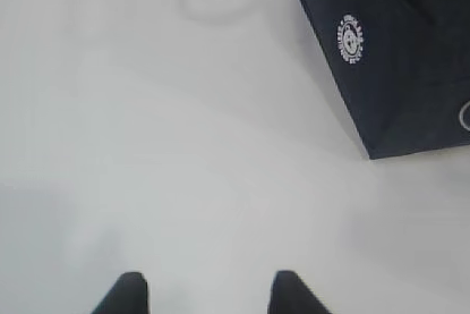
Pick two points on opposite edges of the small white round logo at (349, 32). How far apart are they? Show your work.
Physical size ~ 3.3 cm
Opposite edges: (347, 15), (354, 64)
Size in pixels = sqrt((354 - 347)**2 + (64 - 15)**2) = 49 px
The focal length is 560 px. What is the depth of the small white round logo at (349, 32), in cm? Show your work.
Distance from the camera = focal length * physical size / size in pixels = 560 * 3.3 / 49 = 37.7 cm
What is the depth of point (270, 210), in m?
0.378
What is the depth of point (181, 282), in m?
0.354
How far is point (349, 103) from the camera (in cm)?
40.6
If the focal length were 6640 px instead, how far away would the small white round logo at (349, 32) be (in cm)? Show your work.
Distance from the camera = focal length * physical size / size in pixels = 6640 * 3.3 / 49 = 447.2 cm
